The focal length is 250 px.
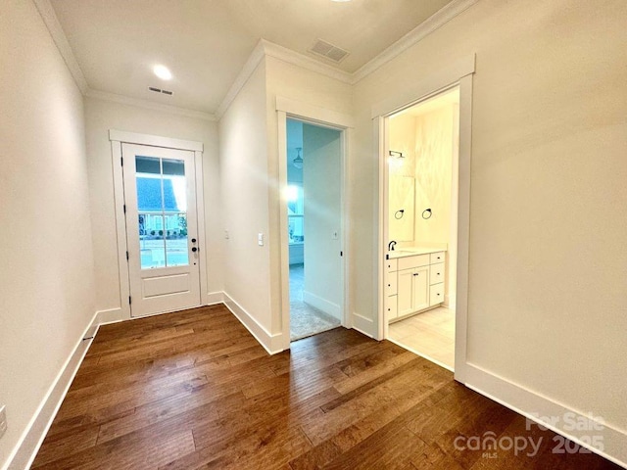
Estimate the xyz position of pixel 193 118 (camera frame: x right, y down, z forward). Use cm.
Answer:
(-179, -173, 370)

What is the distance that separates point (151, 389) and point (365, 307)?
212cm

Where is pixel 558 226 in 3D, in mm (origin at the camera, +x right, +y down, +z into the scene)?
(1470, -50, 1487)

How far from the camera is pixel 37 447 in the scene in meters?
1.46

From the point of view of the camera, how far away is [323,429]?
1.57 metres

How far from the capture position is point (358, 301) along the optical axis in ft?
9.67

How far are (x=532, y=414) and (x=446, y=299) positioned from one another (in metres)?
2.15

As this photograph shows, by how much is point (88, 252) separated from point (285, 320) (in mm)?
2525

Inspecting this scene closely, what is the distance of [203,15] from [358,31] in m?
1.26

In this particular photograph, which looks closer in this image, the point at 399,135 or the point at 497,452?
the point at 497,452

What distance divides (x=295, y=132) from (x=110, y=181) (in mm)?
3304

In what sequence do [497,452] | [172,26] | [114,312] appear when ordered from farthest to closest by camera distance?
[114,312]
[172,26]
[497,452]

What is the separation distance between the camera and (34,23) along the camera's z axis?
5.63 feet

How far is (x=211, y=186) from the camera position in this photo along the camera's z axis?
3.88 metres

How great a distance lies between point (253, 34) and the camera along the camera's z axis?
2.15 m

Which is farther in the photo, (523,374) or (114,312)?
(114,312)

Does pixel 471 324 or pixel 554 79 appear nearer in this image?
pixel 554 79

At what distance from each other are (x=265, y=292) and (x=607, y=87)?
2766 mm

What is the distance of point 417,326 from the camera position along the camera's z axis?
3.07 m

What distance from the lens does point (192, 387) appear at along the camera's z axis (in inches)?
79.0

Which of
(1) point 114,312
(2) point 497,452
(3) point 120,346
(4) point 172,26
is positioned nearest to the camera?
(2) point 497,452

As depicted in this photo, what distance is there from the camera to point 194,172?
12.2 feet

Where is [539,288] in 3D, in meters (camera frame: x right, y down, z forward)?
(1.44, 0.34, 1.58)
